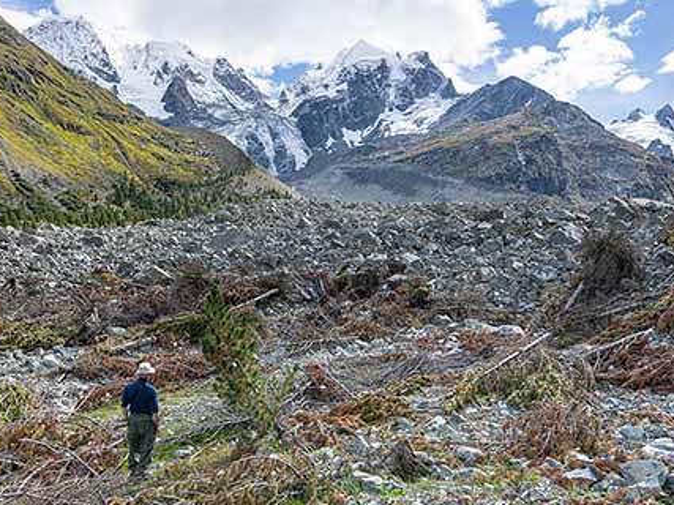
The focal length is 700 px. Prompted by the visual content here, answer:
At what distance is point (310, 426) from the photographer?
9.88m

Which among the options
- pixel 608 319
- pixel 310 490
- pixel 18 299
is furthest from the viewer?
pixel 18 299

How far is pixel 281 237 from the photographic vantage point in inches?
1359

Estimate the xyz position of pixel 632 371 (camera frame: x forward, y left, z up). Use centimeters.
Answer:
(1180, -490, -198)

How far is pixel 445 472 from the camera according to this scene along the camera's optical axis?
8.10 meters

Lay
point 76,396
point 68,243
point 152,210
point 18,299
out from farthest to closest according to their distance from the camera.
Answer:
point 152,210, point 68,243, point 18,299, point 76,396

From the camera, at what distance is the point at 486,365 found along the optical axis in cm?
1200

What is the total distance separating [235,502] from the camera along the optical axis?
734cm

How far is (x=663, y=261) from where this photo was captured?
19.8m

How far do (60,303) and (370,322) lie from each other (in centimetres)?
926

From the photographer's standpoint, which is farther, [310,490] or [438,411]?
[438,411]

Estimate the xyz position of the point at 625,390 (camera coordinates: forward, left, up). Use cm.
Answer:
(1146, -466, -223)

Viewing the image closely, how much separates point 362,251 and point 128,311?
1168 centimetres

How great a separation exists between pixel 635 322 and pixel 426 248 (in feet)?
47.1

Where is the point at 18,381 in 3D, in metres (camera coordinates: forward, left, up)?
(13.65, 6.29, -2.54)

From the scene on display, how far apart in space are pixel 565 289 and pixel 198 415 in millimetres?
11717

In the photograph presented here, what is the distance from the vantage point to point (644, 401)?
10747 mm

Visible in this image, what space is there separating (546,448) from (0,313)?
16.2 meters

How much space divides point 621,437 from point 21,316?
632 inches

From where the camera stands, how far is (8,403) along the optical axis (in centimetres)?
1098

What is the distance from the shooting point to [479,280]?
2226 centimetres

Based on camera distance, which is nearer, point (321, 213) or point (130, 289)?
point (130, 289)

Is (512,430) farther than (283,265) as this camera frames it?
No
